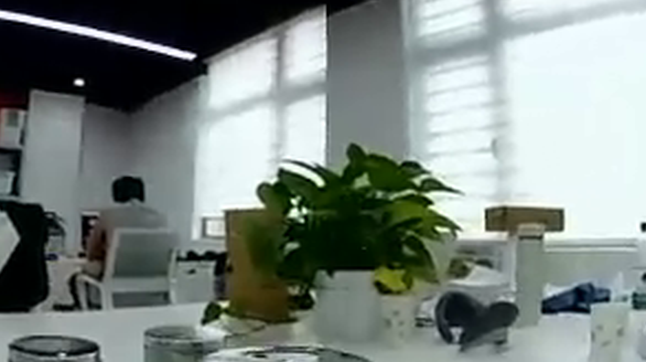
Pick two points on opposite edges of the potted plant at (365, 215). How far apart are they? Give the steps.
Real size ~ 32.3 cm
Edges: (291, 287), (418, 165)
Apparent size = sqrt((418 - 291)**2 + (287 - 165)**2) = 176 px
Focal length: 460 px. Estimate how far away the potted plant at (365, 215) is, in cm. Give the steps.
Distance = focal length * real size / apparent size = 460 * 32.3 / 176 = 84.4 cm
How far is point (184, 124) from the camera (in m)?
4.57
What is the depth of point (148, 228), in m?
2.51
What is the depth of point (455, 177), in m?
2.39
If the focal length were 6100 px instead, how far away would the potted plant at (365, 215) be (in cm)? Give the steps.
Distance = focal length * real size / apparent size = 6100 * 32.3 / 176 = 1119.5 cm
